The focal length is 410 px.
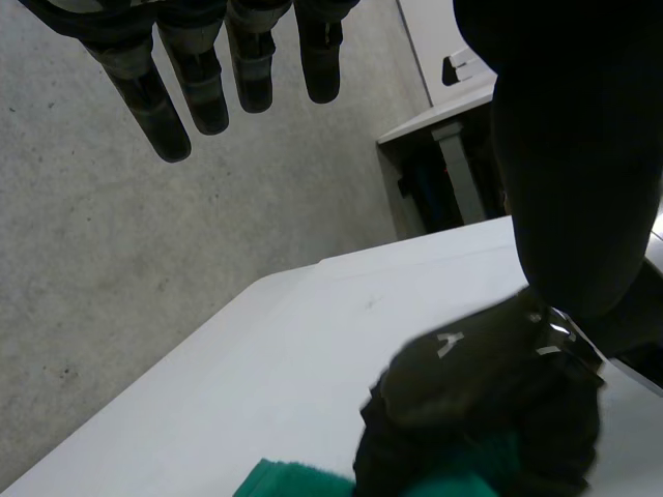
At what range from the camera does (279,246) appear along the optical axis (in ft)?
3.42

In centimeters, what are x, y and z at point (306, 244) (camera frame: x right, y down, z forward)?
(-7.4, -2.0, 114.0)

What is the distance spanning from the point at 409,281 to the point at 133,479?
0.40 metres

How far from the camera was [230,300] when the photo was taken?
0.87 meters

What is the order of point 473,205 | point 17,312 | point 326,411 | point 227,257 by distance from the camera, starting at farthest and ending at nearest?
point 473,205 → point 227,257 → point 17,312 → point 326,411

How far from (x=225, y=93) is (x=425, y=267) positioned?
0.69 m

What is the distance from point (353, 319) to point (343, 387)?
0.14m

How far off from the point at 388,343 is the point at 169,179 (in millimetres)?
574

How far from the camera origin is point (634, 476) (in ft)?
0.72

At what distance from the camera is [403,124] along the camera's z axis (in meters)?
1.93

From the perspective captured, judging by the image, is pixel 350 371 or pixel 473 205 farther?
pixel 473 205

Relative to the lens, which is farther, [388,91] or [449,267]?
[388,91]

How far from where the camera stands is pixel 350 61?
166.6 centimetres

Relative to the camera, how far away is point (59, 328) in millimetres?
582

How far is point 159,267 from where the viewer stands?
738 millimetres

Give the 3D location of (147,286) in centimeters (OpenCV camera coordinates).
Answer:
(-32.5, 6.0, 71.1)

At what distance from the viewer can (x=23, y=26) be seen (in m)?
0.63

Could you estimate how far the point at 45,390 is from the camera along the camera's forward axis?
55.2 centimetres

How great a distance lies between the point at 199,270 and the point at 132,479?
1.508ft

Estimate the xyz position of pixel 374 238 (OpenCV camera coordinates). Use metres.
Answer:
(0.156, -0.050, 1.517)

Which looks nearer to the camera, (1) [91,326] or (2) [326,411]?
(2) [326,411]

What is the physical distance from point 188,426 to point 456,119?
1523mm

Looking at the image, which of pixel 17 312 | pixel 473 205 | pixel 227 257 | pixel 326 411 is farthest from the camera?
pixel 473 205
